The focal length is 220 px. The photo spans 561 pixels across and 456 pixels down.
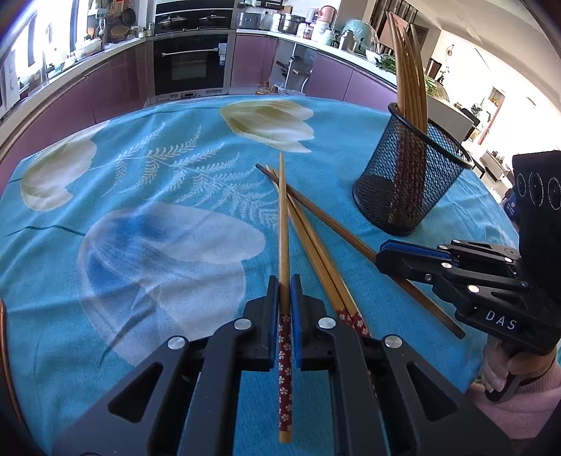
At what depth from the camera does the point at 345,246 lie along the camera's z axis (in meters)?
0.166

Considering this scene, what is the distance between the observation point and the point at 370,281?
15.0 cm

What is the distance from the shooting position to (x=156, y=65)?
1.388m

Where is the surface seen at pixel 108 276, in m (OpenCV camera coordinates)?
(-0.119, 0.034, 0.109)

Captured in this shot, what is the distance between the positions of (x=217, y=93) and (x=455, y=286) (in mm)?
2512

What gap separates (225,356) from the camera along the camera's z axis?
61 mm

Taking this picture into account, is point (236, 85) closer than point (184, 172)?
No

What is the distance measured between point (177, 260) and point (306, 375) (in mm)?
108

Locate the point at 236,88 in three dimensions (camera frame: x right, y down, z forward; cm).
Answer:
(-51.0, -151.2, 197.3)

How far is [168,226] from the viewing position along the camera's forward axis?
0.471 feet

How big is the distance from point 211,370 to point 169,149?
8.06 inches

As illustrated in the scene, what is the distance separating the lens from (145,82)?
1.443m

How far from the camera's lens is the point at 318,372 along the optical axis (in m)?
0.105

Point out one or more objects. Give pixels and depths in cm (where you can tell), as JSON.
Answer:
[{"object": "blue tablecloth", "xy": [140, 246], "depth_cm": 12.8}, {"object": "light wooden chopstick", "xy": [283, 225], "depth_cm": 15.0}, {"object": "pink sleeve", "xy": [519, 414]}, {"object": "holder", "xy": [407, 182], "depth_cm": 15.3}, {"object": "oven", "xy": [191, 67], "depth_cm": 158.5}]

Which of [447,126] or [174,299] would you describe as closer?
[174,299]

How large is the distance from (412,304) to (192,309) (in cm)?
16.1

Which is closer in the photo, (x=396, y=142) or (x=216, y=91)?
(x=396, y=142)

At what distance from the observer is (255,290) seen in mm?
131
